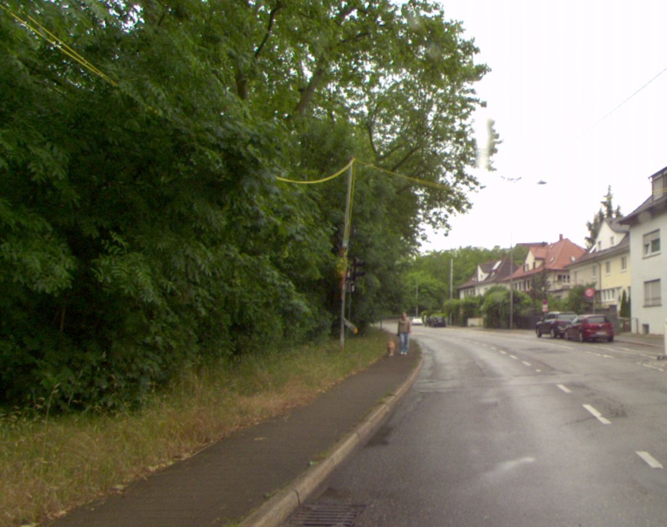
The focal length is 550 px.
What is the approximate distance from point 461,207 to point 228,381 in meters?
21.1

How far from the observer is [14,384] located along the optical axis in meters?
7.11

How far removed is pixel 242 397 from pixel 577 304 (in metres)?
48.1

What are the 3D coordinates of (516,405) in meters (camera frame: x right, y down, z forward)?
(3.20, 2.53, 9.25)

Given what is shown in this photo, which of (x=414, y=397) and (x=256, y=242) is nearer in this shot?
(x=256, y=242)

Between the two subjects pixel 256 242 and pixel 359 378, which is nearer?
pixel 256 242

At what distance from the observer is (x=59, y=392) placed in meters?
6.89

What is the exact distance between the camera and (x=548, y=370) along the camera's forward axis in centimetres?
1426

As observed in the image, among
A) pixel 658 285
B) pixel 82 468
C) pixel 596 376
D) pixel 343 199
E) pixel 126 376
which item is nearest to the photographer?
pixel 82 468

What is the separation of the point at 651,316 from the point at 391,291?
51.5 ft

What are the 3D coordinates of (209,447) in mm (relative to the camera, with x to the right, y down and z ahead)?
(-1341, 2155, 6988)

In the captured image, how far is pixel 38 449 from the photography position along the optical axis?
19.2 ft

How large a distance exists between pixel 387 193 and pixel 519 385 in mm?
9041

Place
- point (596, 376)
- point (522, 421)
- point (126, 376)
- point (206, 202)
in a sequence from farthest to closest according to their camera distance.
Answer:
point (596, 376) > point (126, 376) > point (522, 421) > point (206, 202)

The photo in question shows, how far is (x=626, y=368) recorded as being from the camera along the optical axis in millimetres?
13404

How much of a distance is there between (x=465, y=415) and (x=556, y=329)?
962 inches

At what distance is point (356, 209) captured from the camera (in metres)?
17.5

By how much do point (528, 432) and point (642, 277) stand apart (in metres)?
28.2

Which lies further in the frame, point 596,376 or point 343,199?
point 343,199

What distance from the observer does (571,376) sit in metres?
12.7

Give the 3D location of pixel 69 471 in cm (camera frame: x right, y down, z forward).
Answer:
(-206, 176, 533)

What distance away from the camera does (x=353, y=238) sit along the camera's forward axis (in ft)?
55.1

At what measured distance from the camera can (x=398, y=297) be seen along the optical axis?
28.3 meters
